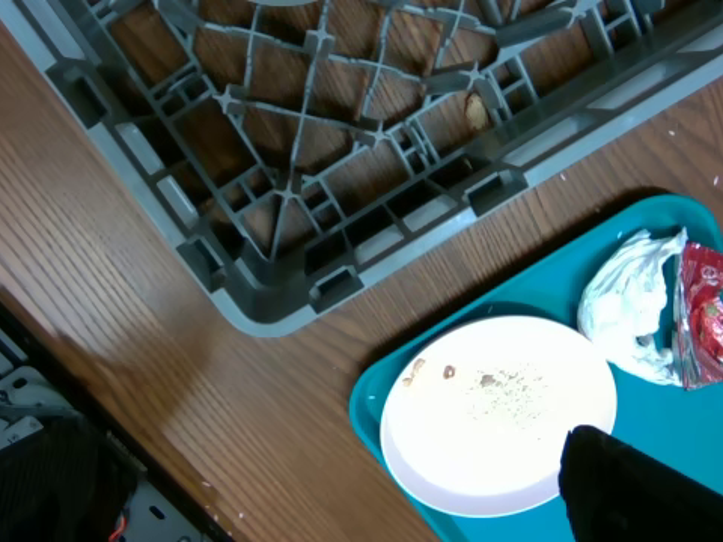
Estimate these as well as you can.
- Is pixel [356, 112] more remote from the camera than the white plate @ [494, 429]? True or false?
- false
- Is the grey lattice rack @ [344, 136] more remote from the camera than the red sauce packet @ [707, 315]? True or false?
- false
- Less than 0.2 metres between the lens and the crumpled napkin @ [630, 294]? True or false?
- false
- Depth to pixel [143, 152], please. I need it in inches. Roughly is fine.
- 10 inches
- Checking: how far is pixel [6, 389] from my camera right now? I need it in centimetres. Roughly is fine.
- 33 centimetres
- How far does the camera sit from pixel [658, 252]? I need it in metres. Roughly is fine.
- 0.36 metres
